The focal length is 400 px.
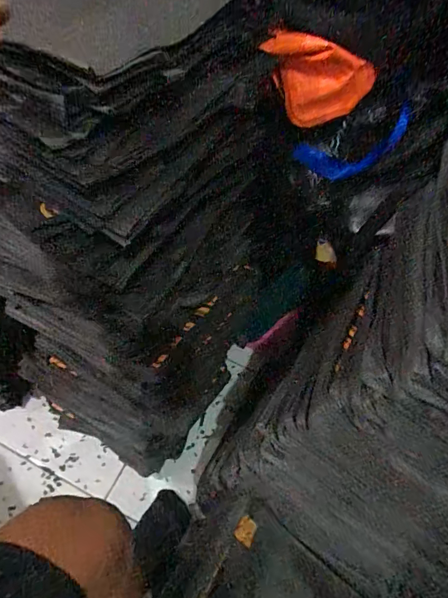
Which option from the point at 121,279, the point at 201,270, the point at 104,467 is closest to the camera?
the point at 121,279

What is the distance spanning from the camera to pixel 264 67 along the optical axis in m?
0.488

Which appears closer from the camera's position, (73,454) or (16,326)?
(16,326)

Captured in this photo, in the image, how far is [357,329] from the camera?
537 millimetres

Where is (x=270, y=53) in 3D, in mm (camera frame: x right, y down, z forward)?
(55, -291, 471)

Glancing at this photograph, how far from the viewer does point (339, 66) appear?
1.593 feet

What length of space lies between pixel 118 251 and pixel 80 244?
54 mm

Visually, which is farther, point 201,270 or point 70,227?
point 201,270

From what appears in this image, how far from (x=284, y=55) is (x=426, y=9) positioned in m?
0.192

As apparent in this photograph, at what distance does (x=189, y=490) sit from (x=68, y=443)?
28.1cm

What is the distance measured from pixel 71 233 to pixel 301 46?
36.5 centimetres

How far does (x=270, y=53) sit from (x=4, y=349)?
23.63 inches

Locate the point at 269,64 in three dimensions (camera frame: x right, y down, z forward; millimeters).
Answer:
(56, -287, 488)

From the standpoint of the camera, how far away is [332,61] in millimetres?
483

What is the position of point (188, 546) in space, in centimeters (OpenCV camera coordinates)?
(-6.7, 46.8, 77.3)

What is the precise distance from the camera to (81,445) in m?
0.879

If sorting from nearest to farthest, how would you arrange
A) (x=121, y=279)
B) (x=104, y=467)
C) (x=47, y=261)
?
(x=47, y=261), (x=121, y=279), (x=104, y=467)

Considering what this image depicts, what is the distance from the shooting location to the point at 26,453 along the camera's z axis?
34.06 inches

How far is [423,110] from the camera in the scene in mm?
574

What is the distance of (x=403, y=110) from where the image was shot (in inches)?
22.84

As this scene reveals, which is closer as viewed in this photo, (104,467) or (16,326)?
(16,326)

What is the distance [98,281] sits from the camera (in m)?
0.595

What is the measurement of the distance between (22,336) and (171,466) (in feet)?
1.394
